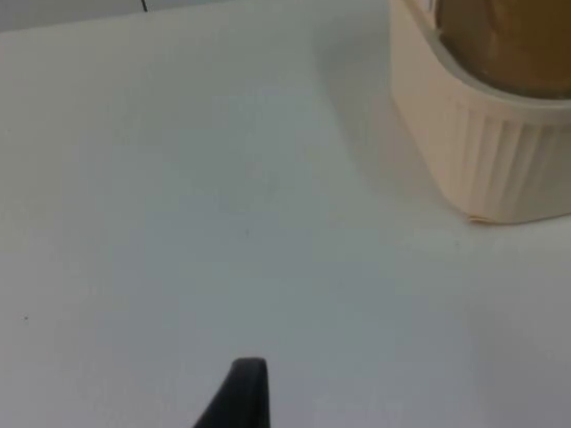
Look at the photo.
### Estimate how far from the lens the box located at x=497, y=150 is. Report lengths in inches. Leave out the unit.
17.2

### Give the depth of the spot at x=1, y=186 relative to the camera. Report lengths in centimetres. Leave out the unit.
56.3

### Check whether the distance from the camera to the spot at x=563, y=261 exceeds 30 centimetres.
Yep

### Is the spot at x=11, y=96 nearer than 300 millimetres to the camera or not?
Nope

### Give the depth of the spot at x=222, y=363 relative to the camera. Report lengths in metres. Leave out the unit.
0.429

